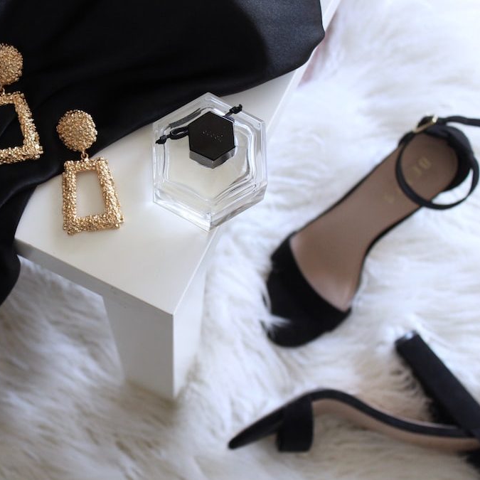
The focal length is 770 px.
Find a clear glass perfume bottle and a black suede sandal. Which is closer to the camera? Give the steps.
Clear glass perfume bottle: at (209, 162), depth ≈ 41.3 cm
Black suede sandal: at (360, 225), depth ≈ 61.7 cm
Compare the depths: 41.3 < 61.7
Closer to the camera: clear glass perfume bottle
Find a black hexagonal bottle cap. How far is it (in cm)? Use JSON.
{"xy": [212, 139], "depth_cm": 41.1}
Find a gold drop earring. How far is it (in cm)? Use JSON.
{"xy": [80, 142], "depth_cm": 42.9}
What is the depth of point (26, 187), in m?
0.424
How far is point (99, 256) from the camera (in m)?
0.414
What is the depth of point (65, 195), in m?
0.423
